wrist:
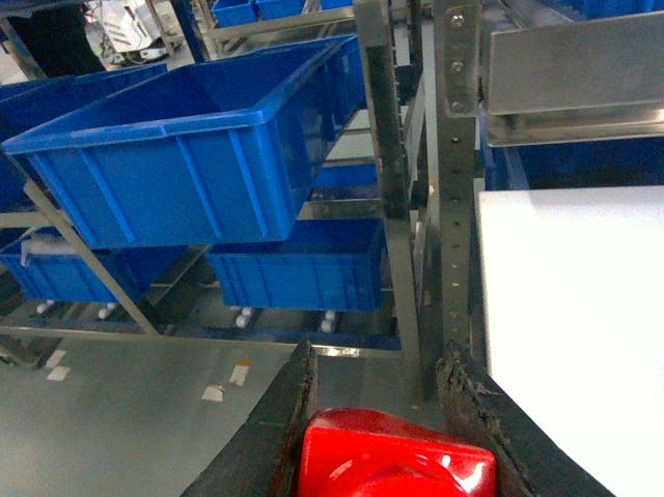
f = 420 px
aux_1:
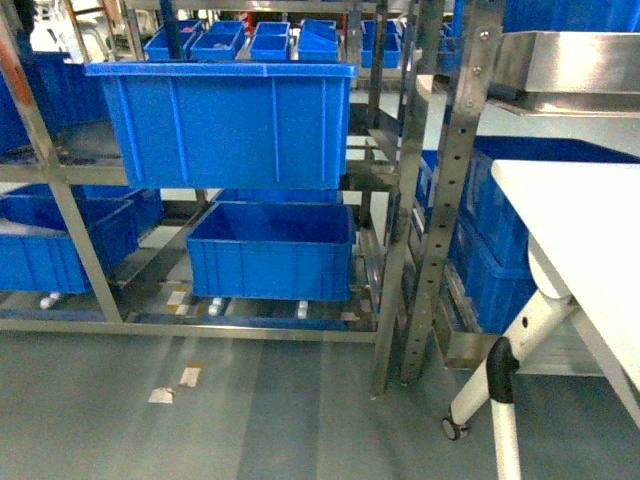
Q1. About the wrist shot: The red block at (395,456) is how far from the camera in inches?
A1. 2.7 inches

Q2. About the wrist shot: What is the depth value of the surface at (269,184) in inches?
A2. 19.4 inches

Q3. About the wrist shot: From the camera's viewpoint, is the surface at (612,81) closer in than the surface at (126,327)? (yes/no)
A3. yes

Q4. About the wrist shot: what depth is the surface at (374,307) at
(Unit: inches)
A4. 39.1 inches

